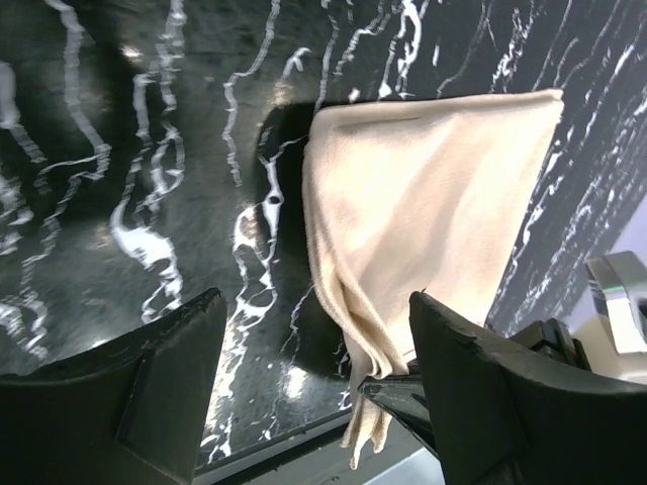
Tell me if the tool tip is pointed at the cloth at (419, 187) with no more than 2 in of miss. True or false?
False.

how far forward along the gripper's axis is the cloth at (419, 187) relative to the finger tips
About 11.4 cm.

